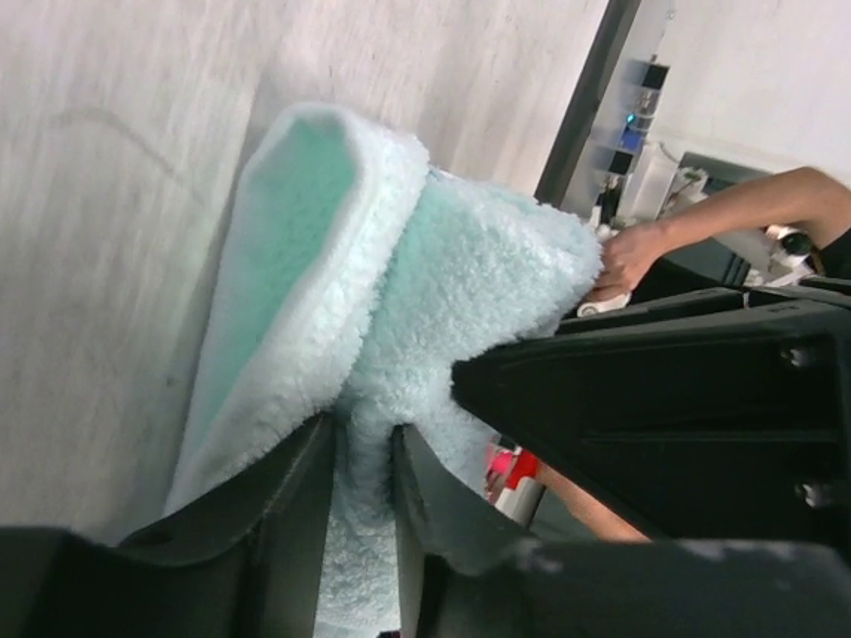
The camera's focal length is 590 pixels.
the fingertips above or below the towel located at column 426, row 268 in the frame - Below
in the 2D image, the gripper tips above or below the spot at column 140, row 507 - Above
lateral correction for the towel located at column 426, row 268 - Right
